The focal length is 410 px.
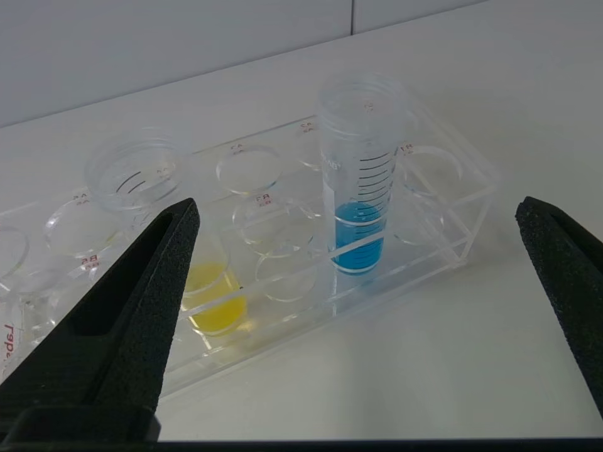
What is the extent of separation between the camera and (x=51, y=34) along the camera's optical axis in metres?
0.298

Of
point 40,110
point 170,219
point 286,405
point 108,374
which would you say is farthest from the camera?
point 40,110

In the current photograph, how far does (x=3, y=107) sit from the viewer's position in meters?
0.322

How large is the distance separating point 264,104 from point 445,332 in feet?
0.737

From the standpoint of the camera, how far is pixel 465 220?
0.255m

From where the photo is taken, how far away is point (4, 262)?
0.257m

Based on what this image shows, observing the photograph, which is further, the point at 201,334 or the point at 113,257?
the point at 113,257

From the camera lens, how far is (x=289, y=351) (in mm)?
212

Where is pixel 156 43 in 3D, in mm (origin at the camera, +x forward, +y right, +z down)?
(329, -115, -146)

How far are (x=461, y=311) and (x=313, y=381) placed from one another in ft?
0.293

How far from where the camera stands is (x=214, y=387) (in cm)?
20.5

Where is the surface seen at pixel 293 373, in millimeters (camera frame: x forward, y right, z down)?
(206, -4, 75)

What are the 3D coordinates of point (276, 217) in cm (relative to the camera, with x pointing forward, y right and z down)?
(26.4, -1.5, -0.6)

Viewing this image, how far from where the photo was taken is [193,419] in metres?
0.196

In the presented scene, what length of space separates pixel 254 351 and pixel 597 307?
0.540 ft

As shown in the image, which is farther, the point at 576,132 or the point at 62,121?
the point at 62,121

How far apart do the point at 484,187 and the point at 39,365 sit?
0.267m

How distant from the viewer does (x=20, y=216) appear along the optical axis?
27.8cm

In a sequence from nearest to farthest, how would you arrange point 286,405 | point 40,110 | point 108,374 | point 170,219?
point 108,374, point 170,219, point 286,405, point 40,110

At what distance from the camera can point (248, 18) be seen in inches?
13.48

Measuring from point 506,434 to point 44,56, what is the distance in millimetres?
380

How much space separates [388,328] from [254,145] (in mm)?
166

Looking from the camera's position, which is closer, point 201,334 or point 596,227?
point 201,334
